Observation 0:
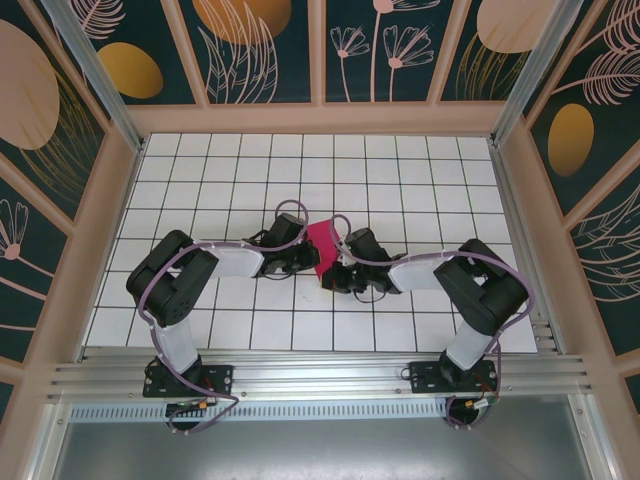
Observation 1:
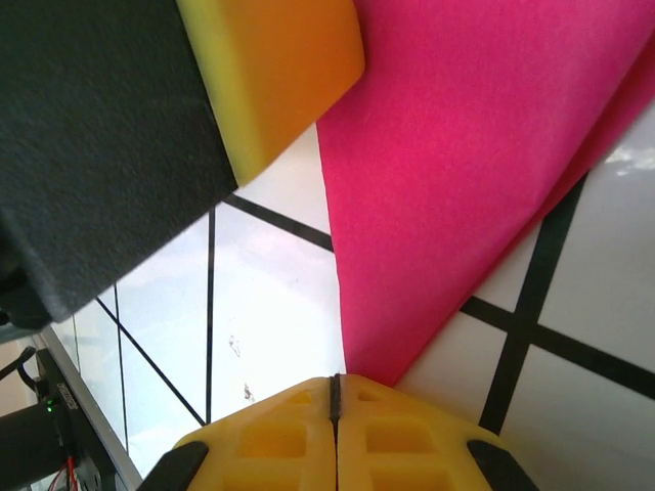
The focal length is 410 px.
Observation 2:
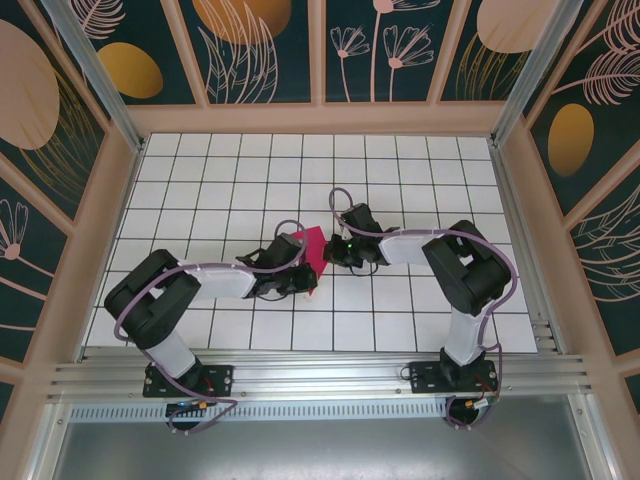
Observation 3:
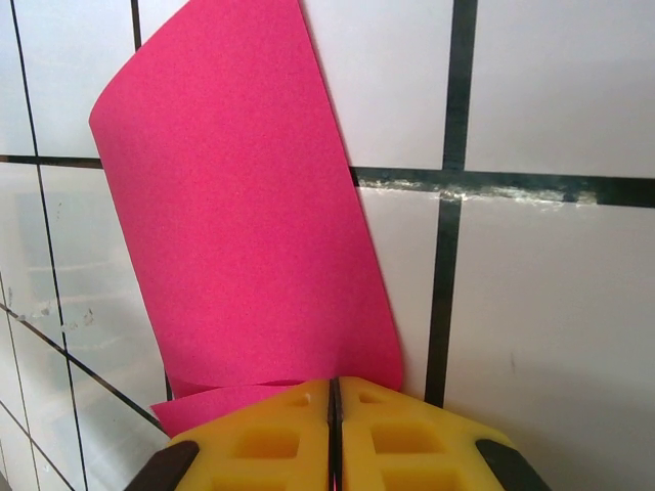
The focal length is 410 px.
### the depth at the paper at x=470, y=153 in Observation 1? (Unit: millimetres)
approx. 67 millimetres

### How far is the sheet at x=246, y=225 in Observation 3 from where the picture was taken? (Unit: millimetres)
approx. 103 millimetres

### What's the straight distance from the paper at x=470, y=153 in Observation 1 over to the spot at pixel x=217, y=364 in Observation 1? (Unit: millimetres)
approx. 120 millimetres

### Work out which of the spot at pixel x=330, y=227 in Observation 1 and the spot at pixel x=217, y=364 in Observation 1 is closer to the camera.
the spot at pixel x=330, y=227 in Observation 1

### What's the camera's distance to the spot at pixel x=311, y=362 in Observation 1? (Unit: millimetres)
approx. 110 millimetres

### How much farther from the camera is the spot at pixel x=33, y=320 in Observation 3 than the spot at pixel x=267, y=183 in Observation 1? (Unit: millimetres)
128 millimetres

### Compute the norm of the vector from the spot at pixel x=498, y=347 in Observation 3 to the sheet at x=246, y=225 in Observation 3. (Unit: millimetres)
approx. 64 millimetres

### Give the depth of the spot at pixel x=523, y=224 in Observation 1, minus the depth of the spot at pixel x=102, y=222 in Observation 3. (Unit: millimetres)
-93 millimetres

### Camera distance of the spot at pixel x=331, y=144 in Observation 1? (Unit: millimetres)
approx. 88 millimetres

